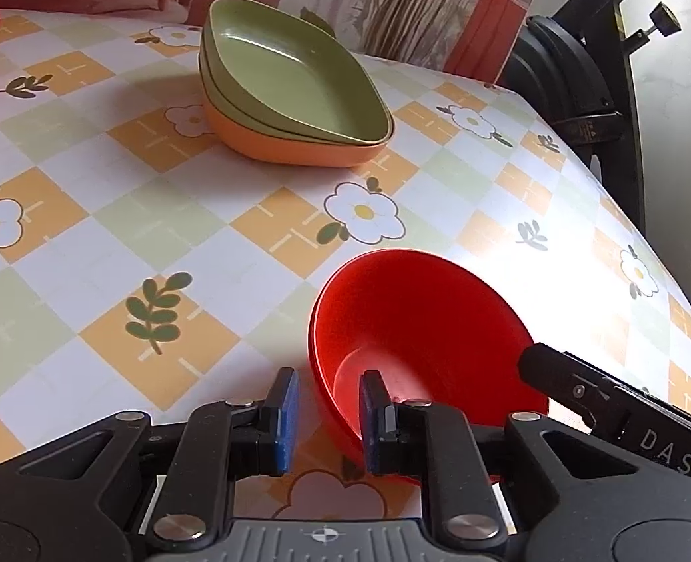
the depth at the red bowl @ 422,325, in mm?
235 mm
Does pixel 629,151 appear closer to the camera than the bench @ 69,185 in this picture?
Nope
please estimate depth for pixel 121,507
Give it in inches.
2.8 in
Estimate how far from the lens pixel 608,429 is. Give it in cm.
15.0 cm
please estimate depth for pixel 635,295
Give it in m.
0.414 m
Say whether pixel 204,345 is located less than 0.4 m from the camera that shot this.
Yep
